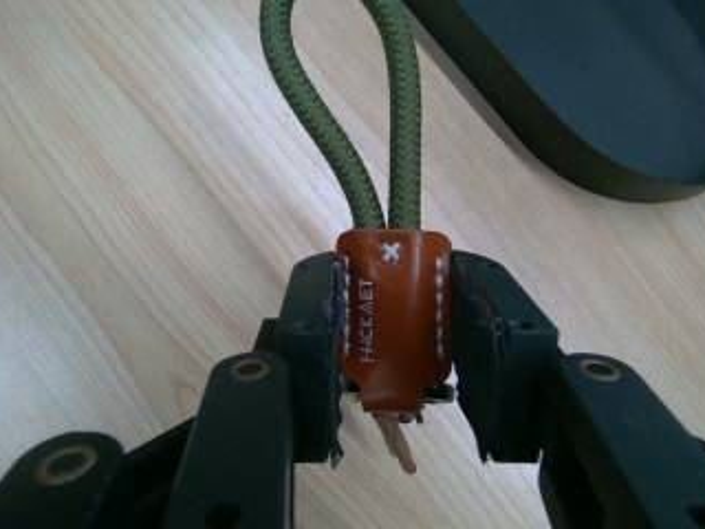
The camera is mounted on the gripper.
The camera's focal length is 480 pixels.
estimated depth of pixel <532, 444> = 75 millimetres
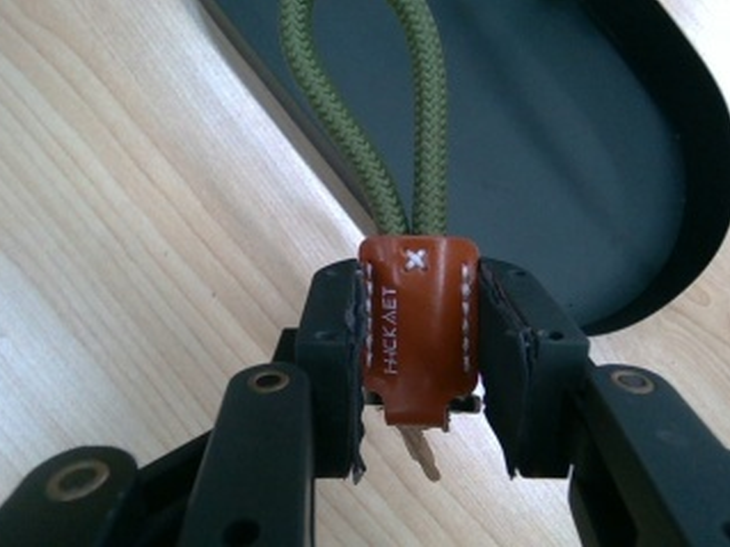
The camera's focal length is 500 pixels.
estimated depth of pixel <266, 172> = 220 millimetres
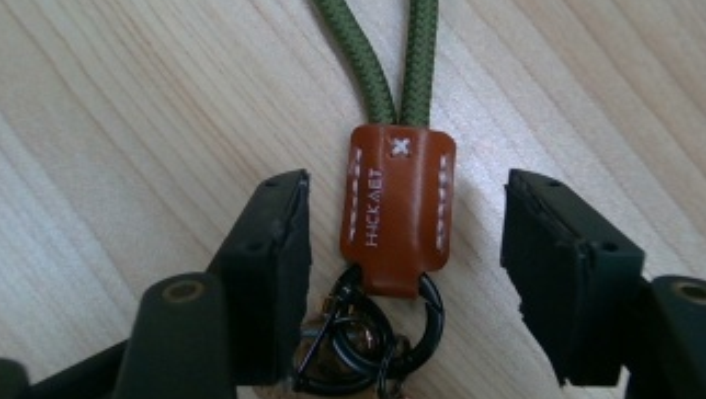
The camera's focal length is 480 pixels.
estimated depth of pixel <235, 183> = 121 millimetres
